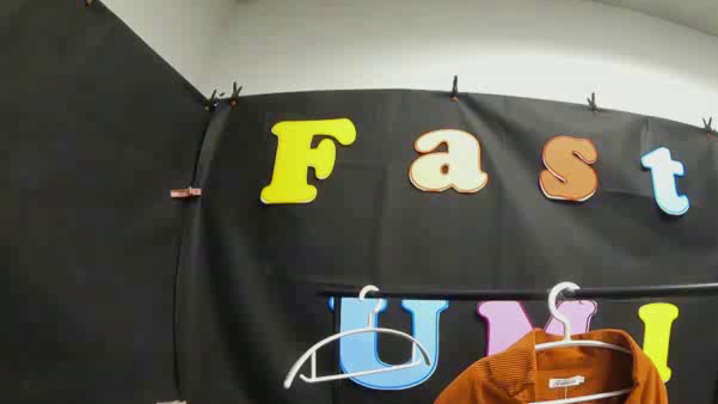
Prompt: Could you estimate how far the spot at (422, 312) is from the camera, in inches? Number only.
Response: 39.1

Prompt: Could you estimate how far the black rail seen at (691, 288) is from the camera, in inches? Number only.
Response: 13.8

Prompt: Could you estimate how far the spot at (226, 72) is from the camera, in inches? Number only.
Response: 82.1

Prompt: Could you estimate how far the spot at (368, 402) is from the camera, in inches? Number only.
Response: 36.1

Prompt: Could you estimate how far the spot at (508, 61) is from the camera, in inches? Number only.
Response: 68.7

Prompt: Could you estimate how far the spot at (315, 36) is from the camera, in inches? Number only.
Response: 80.7

